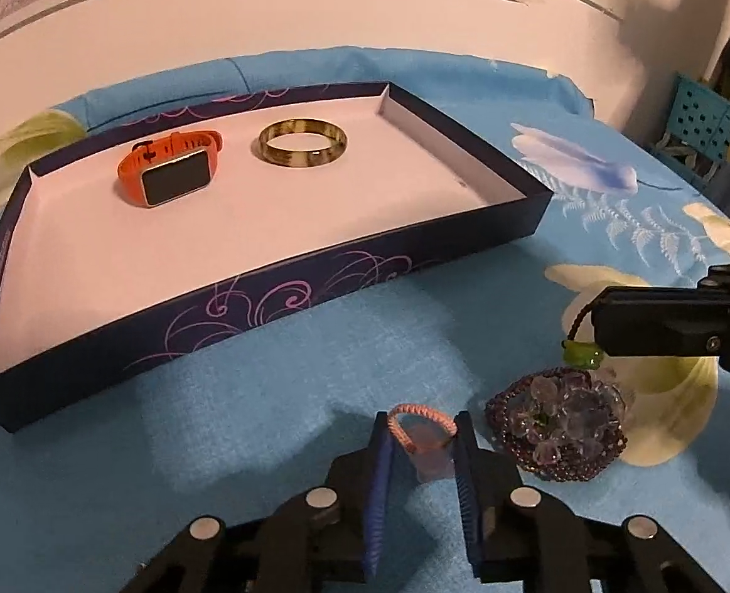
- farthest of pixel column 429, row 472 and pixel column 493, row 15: pixel column 493, row 15
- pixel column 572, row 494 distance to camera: 112 mm
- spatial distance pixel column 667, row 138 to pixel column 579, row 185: 775 mm
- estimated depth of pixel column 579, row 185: 280 mm
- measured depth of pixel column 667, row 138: 696 mm
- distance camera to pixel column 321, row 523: 70 mm
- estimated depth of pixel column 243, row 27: 275 mm
